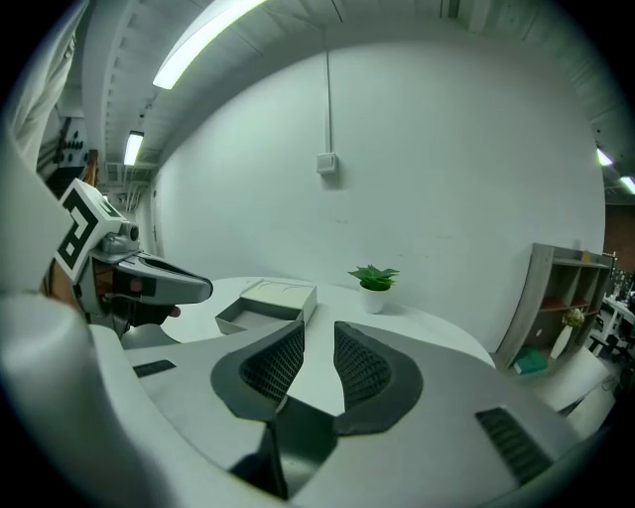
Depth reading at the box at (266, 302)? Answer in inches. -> 18.2 in
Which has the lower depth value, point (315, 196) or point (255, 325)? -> point (255, 325)
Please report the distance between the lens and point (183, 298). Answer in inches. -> 5.0 in
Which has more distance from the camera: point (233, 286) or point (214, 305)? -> point (233, 286)
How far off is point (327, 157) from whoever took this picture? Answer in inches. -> 23.8 in
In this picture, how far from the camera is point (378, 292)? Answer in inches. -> 18.4 in
